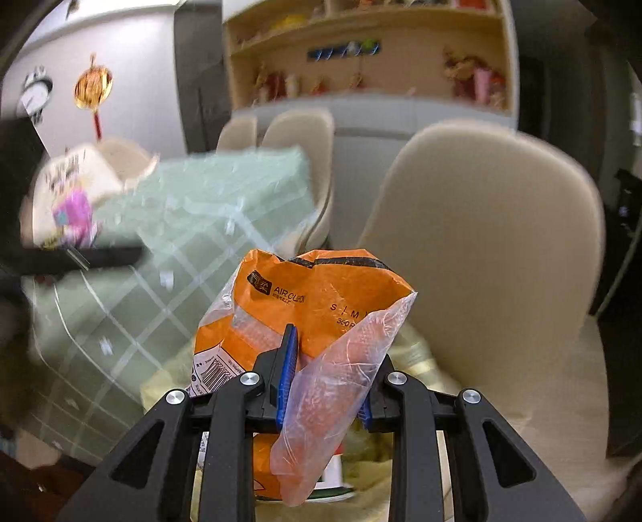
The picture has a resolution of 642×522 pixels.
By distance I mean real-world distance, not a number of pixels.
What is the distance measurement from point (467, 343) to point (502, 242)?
177mm

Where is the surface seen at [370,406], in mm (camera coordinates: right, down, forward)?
(16, 43, 69)

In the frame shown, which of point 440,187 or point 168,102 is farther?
point 168,102

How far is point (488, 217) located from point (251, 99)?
1.790 m

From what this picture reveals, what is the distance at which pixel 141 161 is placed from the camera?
2.425 feet

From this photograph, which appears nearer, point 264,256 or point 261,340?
point 261,340

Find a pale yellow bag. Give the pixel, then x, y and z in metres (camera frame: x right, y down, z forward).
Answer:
[401,361], at (0.065, 0.074, 0.185)

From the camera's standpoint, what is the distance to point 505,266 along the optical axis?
0.918ft

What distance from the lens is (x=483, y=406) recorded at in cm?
5.6

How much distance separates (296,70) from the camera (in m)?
1.246

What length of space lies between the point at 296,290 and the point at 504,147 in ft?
1.177

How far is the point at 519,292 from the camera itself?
0.877ft

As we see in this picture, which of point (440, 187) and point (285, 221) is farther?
point (285, 221)

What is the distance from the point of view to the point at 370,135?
1.026 metres

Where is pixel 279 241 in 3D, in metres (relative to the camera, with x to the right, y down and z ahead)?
(-0.062, -0.044, 0.365)

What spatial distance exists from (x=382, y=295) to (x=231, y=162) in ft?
2.018

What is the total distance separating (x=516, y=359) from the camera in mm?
277

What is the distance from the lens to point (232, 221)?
28.4 centimetres
